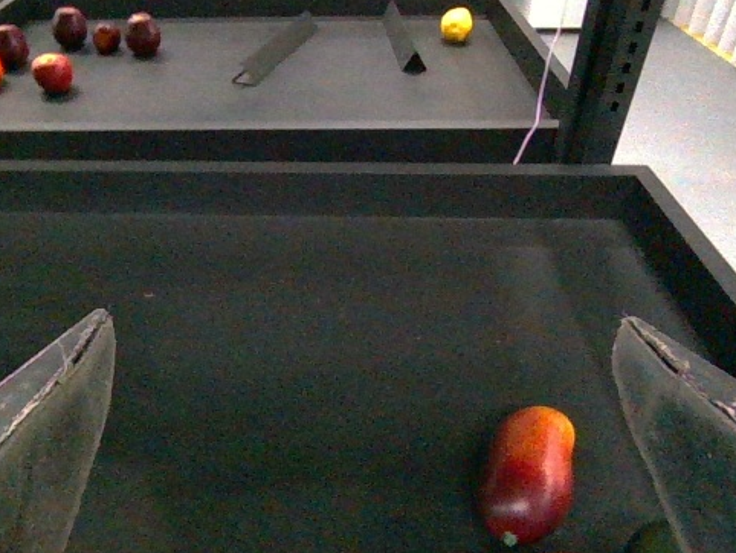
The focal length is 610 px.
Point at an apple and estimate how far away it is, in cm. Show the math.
Location: (52, 75)
Edges: (32, 74), (72, 74)
Apparent size = 72 - 32 = 40 px
Actual size ~ 7.1 cm
Depth = focal length * actual size / apparent size = 610 * 7.1 / 40 = 108.3 cm
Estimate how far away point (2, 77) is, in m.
1.195
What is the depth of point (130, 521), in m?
0.480
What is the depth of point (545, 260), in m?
0.750
